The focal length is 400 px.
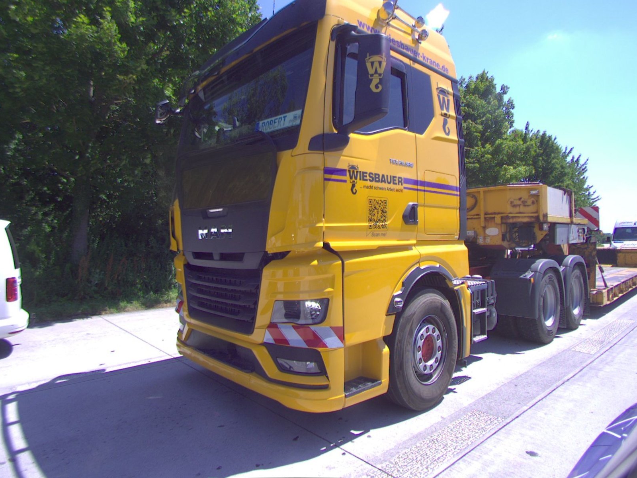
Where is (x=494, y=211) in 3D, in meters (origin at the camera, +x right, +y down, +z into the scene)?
(2.59, -0.39, 5.98)

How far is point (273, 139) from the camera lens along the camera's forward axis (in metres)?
2.92

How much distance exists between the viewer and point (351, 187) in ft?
9.72

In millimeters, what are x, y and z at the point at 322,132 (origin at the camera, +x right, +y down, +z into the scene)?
(28, -714, 2757)

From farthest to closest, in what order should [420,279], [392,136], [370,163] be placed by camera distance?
1. [420,279]
2. [392,136]
3. [370,163]

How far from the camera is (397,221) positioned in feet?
10.8

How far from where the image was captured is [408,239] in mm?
3411

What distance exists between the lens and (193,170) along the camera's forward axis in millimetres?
3851

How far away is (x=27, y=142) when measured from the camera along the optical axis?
10.8 metres

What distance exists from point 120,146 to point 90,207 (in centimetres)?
291

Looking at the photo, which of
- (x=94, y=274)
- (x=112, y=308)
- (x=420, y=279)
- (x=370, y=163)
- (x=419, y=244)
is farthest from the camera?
(x=94, y=274)

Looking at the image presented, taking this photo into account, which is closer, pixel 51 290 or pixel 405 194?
pixel 405 194

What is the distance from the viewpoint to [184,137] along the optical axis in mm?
4329

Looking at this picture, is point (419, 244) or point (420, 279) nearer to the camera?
point (419, 244)

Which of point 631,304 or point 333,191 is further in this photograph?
point 631,304

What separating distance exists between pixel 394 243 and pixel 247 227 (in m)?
1.21

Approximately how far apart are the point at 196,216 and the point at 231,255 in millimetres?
581

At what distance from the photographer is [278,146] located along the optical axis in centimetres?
287

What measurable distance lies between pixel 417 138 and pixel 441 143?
0.39 metres

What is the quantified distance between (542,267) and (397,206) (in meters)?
3.45

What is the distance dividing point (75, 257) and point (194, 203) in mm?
8520

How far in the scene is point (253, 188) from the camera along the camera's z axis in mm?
3009

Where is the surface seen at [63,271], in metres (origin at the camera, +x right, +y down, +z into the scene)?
(-6.43, 0.78, 9.69)
